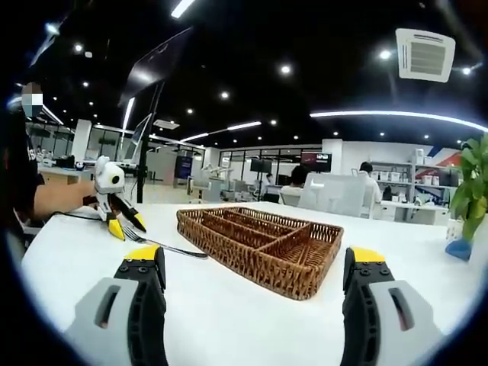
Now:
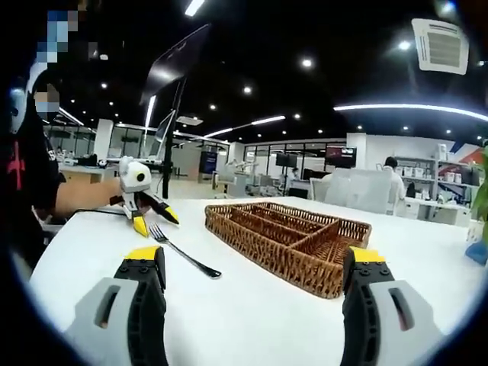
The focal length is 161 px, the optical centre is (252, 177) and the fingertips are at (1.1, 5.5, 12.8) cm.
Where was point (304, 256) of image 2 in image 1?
[272, 258]
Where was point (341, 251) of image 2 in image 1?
[313, 253]
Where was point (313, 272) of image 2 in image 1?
[282, 274]
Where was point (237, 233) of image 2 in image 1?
[207, 237]
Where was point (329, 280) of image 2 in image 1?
[298, 281]
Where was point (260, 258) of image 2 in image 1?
[230, 261]
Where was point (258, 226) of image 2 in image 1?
[228, 230]
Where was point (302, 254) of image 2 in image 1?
[270, 256]
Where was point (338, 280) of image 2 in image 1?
[307, 281]
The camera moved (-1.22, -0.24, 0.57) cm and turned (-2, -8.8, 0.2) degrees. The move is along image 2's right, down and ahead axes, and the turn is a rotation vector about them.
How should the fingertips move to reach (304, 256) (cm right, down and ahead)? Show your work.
Same point in image 1: (272, 258)
Lens distortion: too large to triangulate
Depth by eye ≈ 18.3 cm
Right of the camera ≈ 6.8 cm
Down from the camera ≈ 10.2 cm
Offset = (right, down, depth) − fingertips = (6.8, 10.2, 18.3) − (1.1, 5.5, 12.8) = (5.7, 4.7, 5.5) cm
Between the fingers? no
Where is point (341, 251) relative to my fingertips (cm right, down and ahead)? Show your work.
Same point in image 1: (313, 253)
Lens distortion: too large to triangulate
Depth by eye ≈ 27.7 cm
Right of the camera ≈ 19.0 cm
Down from the camera ≈ 15.6 cm
Offset = (right, down, depth) − fingertips = (19.0, 15.6, 27.7) − (1.1, 5.5, 12.8) = (17.9, 10.1, 14.9) cm
Between the fingers? no
